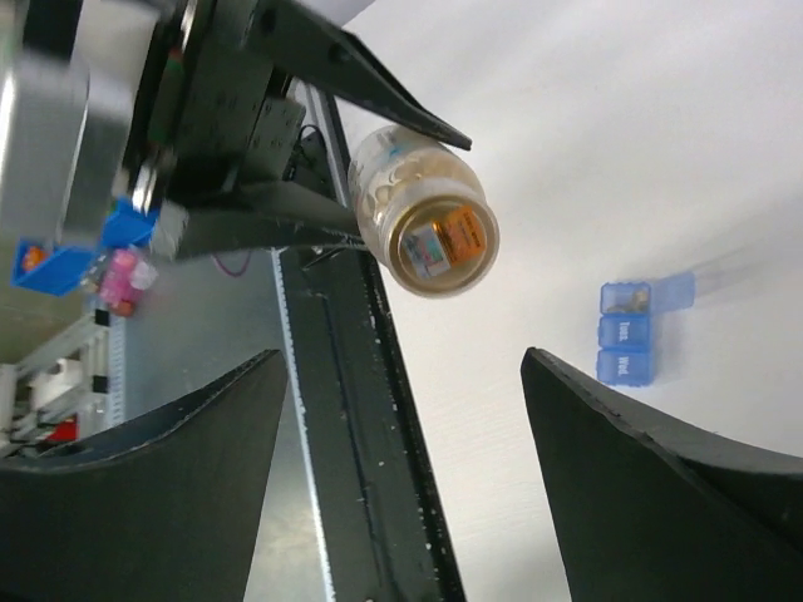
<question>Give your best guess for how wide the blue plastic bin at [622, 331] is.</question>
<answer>~39 mm</answer>
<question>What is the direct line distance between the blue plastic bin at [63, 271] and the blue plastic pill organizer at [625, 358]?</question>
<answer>~877 mm</answer>
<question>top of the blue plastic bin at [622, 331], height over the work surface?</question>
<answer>~23 mm</answer>
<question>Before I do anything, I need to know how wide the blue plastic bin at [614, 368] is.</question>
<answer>~27 mm</answer>
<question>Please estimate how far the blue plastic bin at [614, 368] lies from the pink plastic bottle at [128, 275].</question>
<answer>~739 mm</answer>
